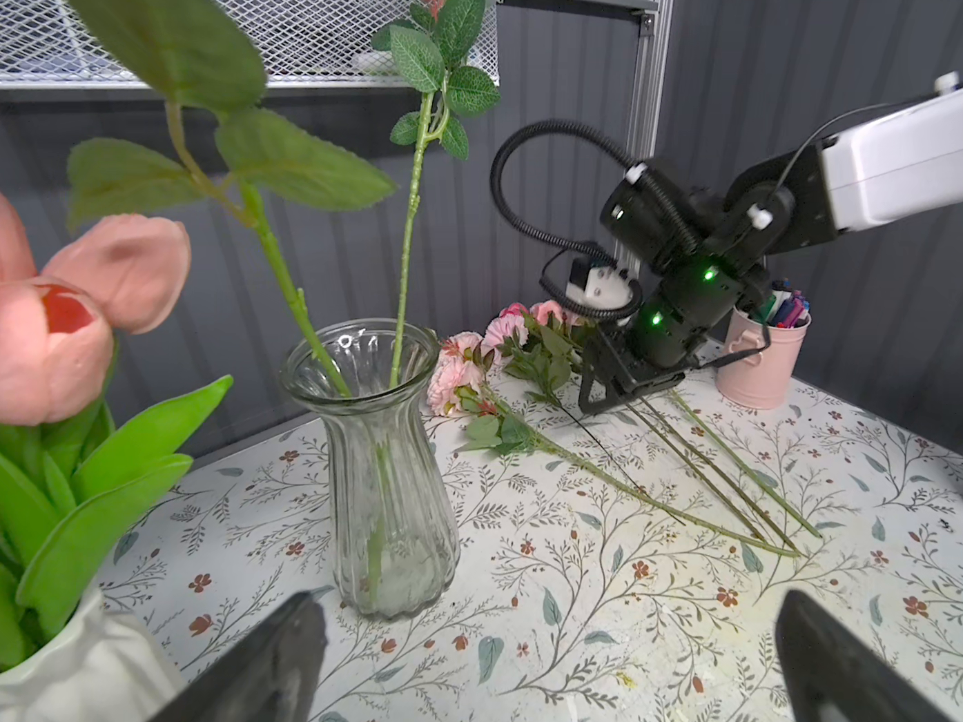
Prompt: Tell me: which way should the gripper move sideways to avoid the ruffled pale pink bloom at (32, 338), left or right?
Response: right

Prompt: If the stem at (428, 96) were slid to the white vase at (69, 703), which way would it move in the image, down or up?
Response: down

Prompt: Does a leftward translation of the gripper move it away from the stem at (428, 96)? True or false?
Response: false

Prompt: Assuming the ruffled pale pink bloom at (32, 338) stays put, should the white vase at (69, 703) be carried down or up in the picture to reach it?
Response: up

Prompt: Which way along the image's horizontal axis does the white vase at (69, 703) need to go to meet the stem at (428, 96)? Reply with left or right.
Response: right

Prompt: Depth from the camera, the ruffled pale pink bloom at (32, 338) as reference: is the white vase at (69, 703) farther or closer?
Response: farther

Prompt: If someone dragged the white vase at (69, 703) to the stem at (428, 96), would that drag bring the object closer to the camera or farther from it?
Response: farther

